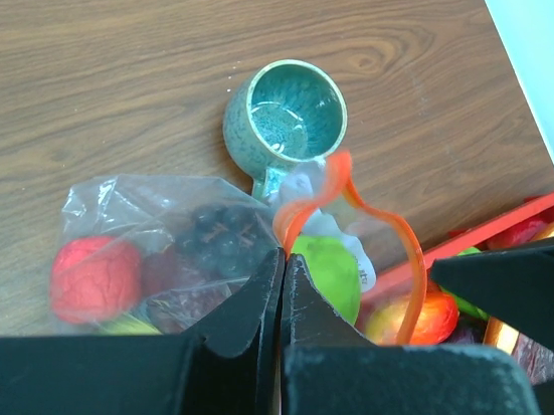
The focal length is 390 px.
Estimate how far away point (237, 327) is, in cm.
7.9
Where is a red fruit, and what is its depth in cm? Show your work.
Location: (95, 269)
Endpoints: (95, 236), (95, 321)
Apparent size = 321 - 236 = 85 px
Physical size ~ 6.2 cm
Distance = focal length * physical size / apparent size = 390 * 6.2 / 85 = 28.4 cm
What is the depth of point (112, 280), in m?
0.277
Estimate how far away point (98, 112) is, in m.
0.350
